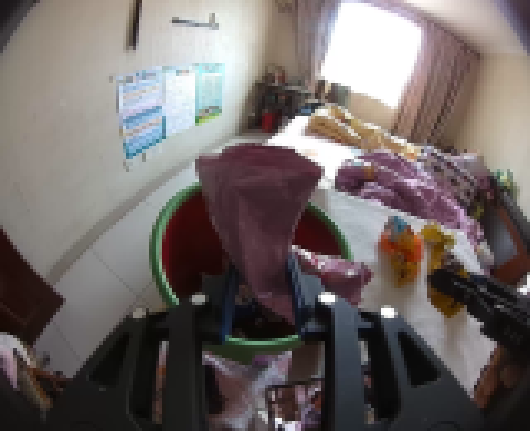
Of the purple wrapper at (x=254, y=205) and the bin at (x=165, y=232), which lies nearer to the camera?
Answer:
The purple wrapper.
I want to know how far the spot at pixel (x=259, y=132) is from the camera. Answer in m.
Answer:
2.79 metres.
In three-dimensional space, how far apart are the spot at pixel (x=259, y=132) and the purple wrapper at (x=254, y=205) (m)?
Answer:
2.91 metres.
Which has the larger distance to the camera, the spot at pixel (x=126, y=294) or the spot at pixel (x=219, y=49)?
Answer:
The spot at pixel (x=219, y=49).
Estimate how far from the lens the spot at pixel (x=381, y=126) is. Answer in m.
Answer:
2.42 metres.
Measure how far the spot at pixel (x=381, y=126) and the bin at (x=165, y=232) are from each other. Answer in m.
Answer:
3.08 metres.
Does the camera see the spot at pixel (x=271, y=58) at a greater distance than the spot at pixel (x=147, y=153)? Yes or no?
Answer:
Yes.
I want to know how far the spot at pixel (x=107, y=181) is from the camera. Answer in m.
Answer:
1.06 metres.
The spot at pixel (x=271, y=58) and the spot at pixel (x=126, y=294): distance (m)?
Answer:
3.21 metres.
